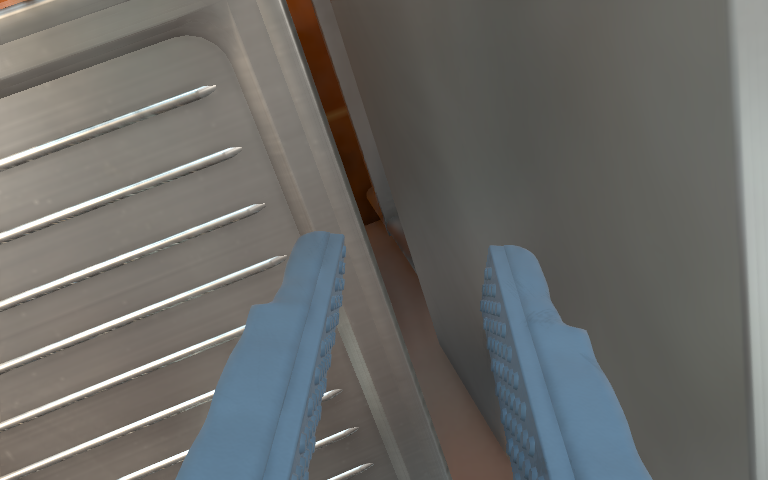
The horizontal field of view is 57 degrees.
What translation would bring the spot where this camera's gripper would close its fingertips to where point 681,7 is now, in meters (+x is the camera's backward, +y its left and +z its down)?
(-0.040, -0.081, -0.076)

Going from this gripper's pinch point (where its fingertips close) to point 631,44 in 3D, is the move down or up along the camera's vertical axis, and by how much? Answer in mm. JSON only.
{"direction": "up", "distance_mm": 75}

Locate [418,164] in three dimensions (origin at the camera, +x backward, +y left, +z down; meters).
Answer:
(-0.694, -0.034, -0.075)

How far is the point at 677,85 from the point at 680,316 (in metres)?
0.10

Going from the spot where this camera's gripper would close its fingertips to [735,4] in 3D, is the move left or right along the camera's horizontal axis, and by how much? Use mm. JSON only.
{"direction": "right", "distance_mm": 87}

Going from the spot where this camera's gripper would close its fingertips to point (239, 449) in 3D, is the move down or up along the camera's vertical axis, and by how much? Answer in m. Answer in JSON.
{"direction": "down", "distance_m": 0.020}

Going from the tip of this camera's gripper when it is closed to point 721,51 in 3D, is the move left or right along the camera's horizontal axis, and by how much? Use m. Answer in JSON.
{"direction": "right", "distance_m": 0.088}

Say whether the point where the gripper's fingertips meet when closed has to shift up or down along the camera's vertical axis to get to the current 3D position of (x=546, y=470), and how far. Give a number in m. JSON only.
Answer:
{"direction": "down", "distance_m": 0.024}

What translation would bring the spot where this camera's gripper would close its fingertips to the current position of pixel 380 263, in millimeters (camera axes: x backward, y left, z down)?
(-1207, 14, 39)

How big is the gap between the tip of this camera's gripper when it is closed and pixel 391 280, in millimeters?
1144

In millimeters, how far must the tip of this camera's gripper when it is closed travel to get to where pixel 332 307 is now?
36

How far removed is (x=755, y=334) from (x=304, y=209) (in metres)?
0.33

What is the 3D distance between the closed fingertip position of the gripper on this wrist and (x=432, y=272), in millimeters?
709

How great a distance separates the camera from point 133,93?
0.45 metres

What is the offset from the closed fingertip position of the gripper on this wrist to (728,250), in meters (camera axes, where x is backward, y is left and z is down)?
(-0.065, -0.107, -0.004)

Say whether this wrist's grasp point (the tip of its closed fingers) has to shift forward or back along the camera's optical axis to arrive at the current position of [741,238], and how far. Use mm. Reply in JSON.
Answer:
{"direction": "forward", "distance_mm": 57}

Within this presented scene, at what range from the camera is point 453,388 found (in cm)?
101.3

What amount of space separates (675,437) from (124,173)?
0.37 meters

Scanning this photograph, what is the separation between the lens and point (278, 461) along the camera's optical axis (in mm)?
92

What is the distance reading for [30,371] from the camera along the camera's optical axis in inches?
20.11
